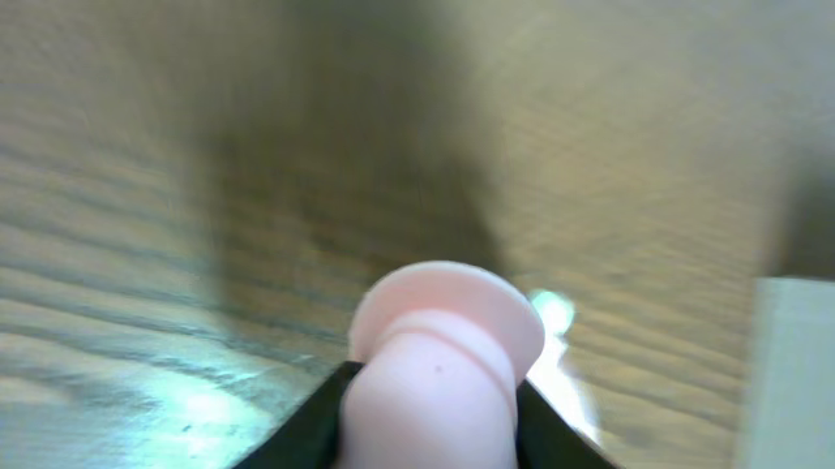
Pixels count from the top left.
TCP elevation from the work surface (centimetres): 6.9
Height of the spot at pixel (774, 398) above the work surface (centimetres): 1.5
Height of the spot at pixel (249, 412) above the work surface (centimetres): 0.0
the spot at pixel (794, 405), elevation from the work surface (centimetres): 2.3
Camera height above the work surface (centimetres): 15.9
